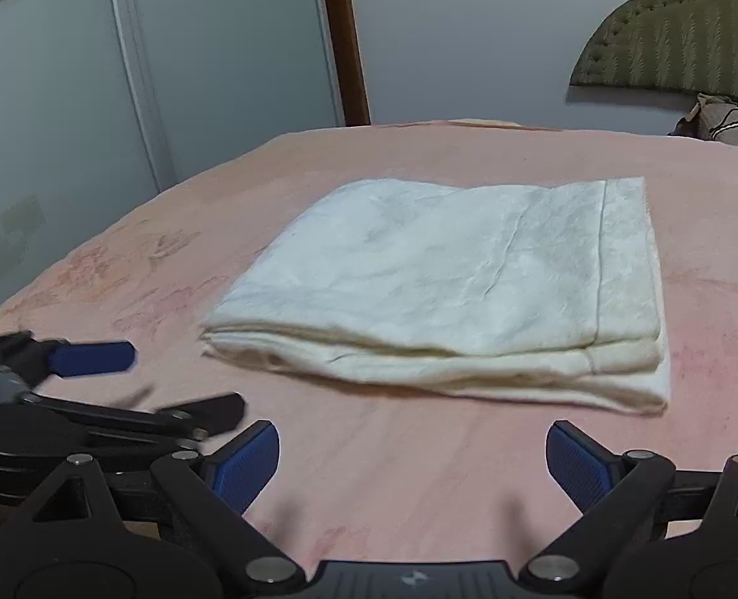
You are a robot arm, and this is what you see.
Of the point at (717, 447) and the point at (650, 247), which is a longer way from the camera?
The point at (650, 247).
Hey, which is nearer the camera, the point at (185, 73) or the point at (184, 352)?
The point at (184, 352).
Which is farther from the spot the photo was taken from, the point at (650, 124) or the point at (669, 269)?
The point at (650, 124).
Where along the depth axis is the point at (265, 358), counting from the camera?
~32.0 centimeters.
